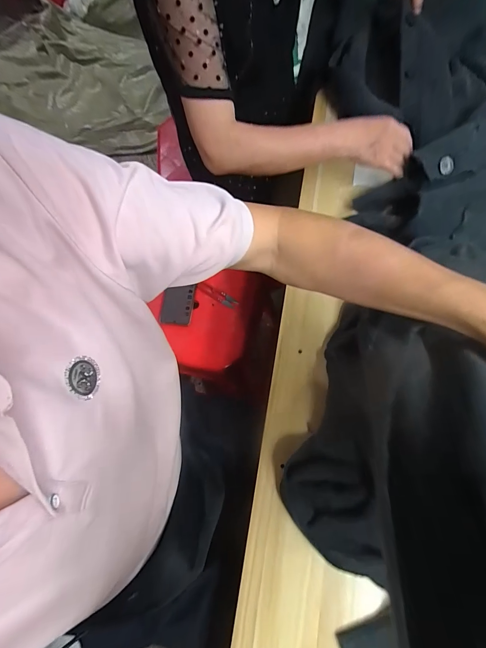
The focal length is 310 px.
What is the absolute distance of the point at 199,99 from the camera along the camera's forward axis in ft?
1.638

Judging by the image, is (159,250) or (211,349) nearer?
(159,250)

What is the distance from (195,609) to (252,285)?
62.6 centimetres

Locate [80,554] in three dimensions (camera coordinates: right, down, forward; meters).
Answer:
(-0.139, 0.200, 0.252)

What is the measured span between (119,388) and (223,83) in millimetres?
465

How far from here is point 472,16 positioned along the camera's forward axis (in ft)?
1.990

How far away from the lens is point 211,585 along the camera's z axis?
0.436 metres

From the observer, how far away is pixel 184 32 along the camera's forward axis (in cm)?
45.6

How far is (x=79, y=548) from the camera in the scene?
0.251 metres

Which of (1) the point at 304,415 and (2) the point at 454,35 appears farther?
(2) the point at 454,35

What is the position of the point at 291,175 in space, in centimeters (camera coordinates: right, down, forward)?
(8.7, -25.3, 56.4)

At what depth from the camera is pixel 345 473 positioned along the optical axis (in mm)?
384

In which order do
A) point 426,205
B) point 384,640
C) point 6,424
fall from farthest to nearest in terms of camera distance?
point 426,205
point 384,640
point 6,424

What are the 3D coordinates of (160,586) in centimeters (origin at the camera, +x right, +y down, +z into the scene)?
(-10.6, 34.3, 37.1)

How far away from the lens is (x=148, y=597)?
0.366 meters

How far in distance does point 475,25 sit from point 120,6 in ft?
6.048

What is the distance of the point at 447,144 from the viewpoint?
0.498m

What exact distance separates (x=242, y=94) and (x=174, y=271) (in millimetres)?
585

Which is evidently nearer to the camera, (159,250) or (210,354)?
(159,250)

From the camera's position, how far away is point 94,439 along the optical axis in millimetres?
268

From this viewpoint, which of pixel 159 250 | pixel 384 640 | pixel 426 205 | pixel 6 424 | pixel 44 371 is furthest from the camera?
pixel 426 205

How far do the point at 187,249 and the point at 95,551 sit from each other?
0.286 meters

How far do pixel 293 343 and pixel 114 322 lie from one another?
30.5cm
